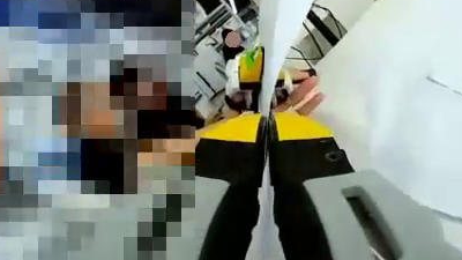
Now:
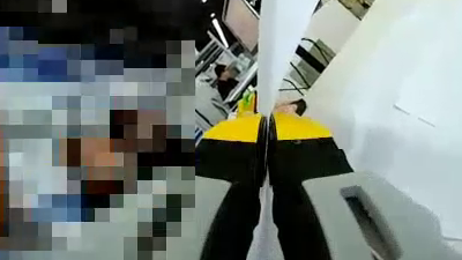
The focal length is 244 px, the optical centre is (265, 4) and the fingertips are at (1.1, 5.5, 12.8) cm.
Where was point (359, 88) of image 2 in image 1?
[375, 63]
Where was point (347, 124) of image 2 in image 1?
[362, 98]
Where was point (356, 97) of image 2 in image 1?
[372, 71]
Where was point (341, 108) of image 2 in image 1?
[355, 80]
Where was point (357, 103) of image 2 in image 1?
[373, 76]
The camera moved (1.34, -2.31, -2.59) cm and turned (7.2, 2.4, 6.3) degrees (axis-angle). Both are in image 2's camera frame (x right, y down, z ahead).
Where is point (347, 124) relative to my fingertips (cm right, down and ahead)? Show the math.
Same point in image 1: (362, 98)
Lens distortion: too large to triangulate
Estimated depth ≈ 28.4 cm
Right of the camera ≈ 10.9 cm
Down from the camera ≈ 16.0 cm
Offset = (right, down, depth) − fingertips = (10.9, 16.0, 28.4) − (1.1, 5.5, 12.8) = (9.8, 10.5, 15.6) cm
Between the fingers? no
